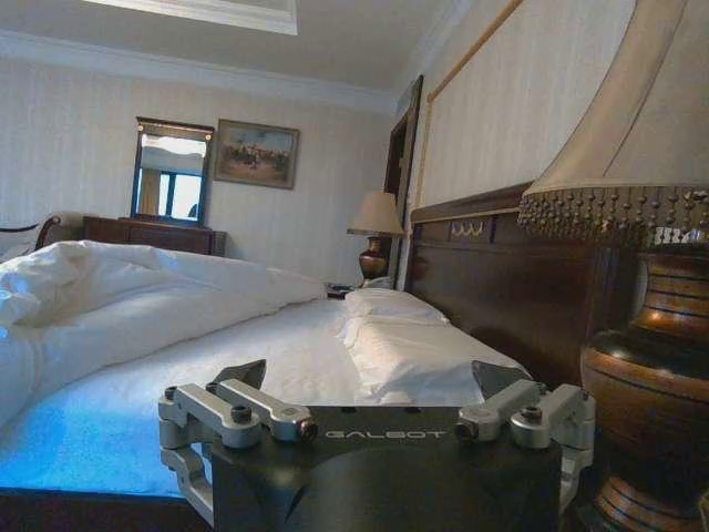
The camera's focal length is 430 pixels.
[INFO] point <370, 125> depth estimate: 4.45 m
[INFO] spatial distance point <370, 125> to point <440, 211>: 2.53 m
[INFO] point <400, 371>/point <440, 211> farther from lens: Point <440, 211>
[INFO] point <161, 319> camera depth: 1.22 m
